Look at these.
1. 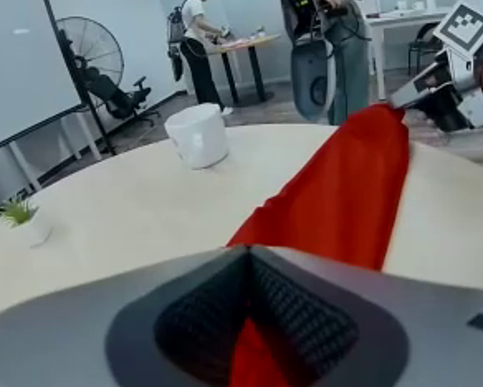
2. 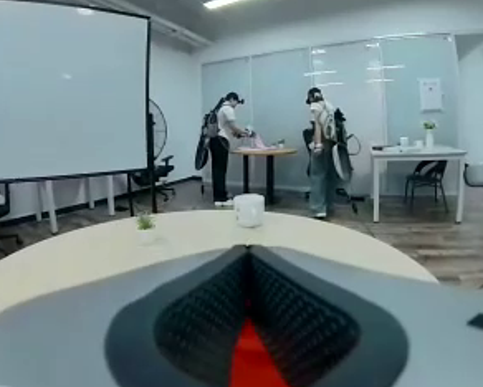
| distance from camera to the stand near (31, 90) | 895 mm |
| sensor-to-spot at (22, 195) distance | 2364 mm |
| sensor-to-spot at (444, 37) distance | 2467 mm |
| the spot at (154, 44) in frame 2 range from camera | 3585 mm |
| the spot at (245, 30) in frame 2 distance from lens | 3817 mm |
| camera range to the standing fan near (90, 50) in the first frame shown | 1629 mm |
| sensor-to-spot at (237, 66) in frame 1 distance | 3560 mm |
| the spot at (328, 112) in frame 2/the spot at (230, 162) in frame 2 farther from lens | the spot at (230, 162) in frame 2 |
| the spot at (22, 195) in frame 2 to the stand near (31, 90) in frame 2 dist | 2171 mm |
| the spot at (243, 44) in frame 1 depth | 2337 mm |
